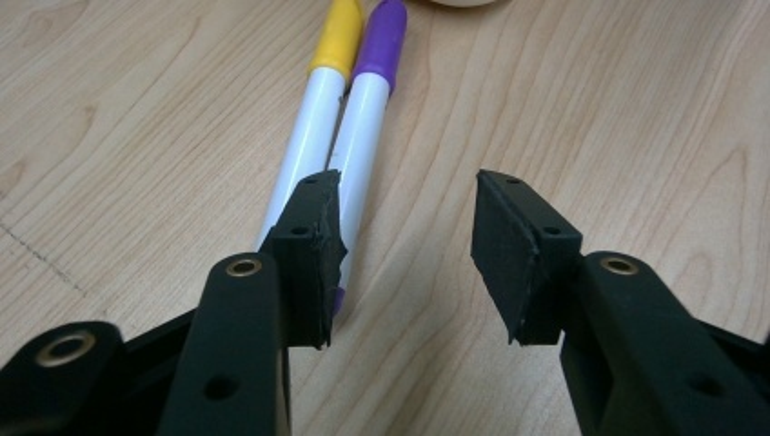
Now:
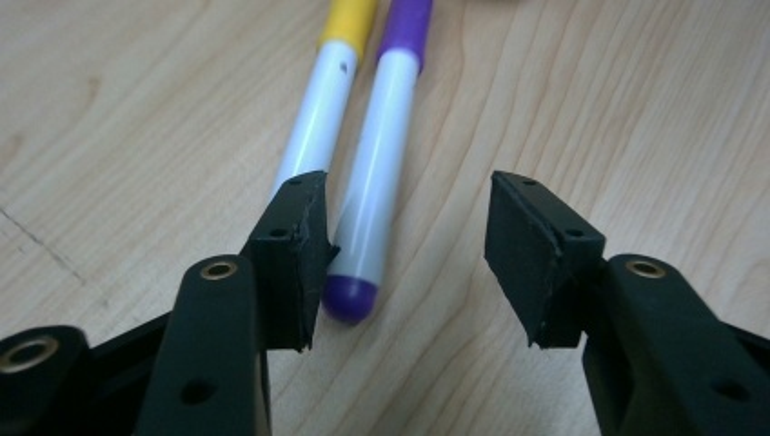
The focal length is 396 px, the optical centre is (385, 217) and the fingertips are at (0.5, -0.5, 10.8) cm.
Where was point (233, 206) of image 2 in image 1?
[219, 220]
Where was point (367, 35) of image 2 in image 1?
[353, 61]
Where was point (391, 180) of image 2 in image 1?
[361, 191]
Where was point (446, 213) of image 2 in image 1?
[412, 220]
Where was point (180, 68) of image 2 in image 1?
[169, 94]
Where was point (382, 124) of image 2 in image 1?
[353, 141]
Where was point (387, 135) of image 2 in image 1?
[357, 151]
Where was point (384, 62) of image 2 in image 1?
[357, 83]
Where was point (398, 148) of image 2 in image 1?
[368, 162]
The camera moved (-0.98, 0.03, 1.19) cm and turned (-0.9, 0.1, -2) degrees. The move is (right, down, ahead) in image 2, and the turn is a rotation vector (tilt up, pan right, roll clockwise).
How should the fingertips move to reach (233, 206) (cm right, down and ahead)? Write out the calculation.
Same point in image 1: (219, 220)
Lens distortion: small
Without the rotation = (219, 220) rotated by (0.9, -0.1, 2) degrees = (218, 208)
Disparity in x = 218 - 233 = -15 px
Pixels from centre = 218 - 385 = -167 px
Depth = (focal length × move right - pixels from centre × move ahead) / disparity = (396 × (-0.98) - (-167) × 1.19) / (-15) = (-388.08 - (-198.73)) / (-15) = -189.35 / (-15) = 12.6 cm
Right of the camera = (x - centre x) × depth / focal length = (233 - 385) × 12.6 / 396 = -4.8 cm
Down from the camera = (y - centre y) × depth / focal length = (206 - 217) × 12.6 / 396 = -0.3 cm
Offset = (right, down, depth) - fingertips = (-4.8, -0.3, 12.6) - (0.5, -0.5, 10.8) = (-5.3, 0.2, 1.8) cm
Would closing now pinch that exact spot? no
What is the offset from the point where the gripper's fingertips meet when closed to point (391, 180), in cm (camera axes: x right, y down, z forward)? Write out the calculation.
Same point in image 1: (361, 191)
Lens distortion: small
Without the rotation = (361, 191) rotated by (0.9, -0.1, 2) degrees = (361, 184)
Disparity in x = 361 - 391 = -30 px
Pixels from centre = 361 - 385 = -24 px
Depth = (focal length × move right - pixels from centre × move ahead) / disparity = (396 × (-0.98) - (-24) × 1.19) / (-30) = (-388.08 - (-28.56)) / (-30) = -359.52 / (-30) = 12.0 cm
Right of the camera = (x - centre x) × depth / focal length = (391 - 385) × 12.0 / 396 = 0.2 cm
Down from the camera = (y - centre y) × depth / focal length = (180 - 217) × 12.0 / 396 = -1.1 cm
Offset = (right, down, depth) - fingertips = (0.2, -1.1, 12.0) - (0.5, -0.5, 10.8) = (-0.3, -0.6, 1.2) cm
Would closing now pinch that exact spot? maybe
